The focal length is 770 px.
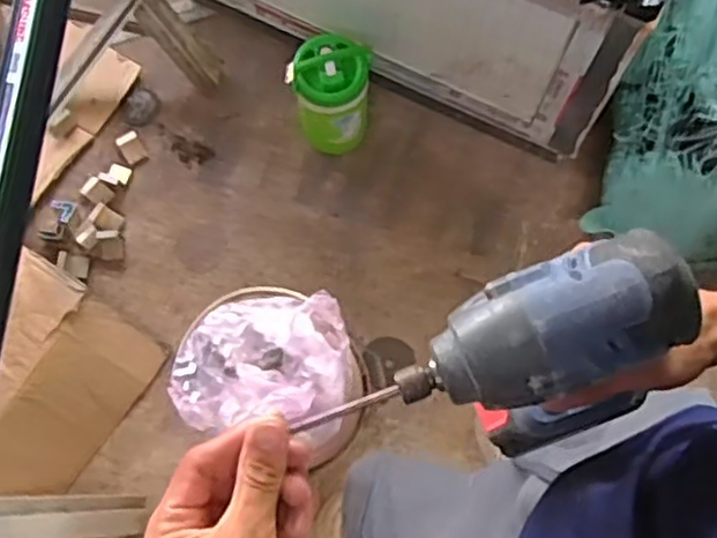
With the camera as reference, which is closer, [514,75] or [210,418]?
[210,418]

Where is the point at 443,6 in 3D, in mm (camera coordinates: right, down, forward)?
(142, -436, 1284)

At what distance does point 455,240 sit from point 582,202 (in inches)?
9.68

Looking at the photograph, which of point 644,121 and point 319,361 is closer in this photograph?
point 319,361

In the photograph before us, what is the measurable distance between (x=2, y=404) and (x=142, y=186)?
1.585 feet

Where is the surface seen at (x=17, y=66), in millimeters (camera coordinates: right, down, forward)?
(-302, -180, 687)

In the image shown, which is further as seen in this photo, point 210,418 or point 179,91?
point 179,91

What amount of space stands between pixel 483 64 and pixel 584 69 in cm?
20.0

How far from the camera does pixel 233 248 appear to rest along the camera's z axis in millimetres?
1509

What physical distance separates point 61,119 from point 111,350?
493 millimetres

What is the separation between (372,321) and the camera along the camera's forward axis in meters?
1.49

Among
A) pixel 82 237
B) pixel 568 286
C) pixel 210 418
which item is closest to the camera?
pixel 568 286

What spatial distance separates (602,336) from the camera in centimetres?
35.1

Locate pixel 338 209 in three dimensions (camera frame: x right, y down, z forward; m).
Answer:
(-0.039, -0.118, 1.532)

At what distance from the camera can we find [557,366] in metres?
0.35

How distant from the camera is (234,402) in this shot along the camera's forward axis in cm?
105.2

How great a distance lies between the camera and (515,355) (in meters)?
0.36

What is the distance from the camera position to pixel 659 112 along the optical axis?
135.3 cm

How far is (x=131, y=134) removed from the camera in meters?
1.55

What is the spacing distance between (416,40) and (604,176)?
0.43 metres

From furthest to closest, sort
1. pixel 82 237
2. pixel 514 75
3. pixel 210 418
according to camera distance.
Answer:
pixel 82 237 > pixel 514 75 > pixel 210 418

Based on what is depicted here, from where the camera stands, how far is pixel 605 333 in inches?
13.82

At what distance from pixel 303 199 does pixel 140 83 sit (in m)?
0.42
